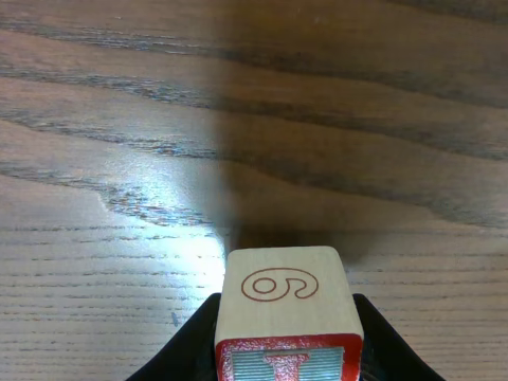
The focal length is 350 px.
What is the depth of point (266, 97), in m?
0.084
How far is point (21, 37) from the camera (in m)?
0.076
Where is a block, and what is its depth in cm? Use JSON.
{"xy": [289, 332], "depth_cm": 7.0}
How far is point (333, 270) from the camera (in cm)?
8.7
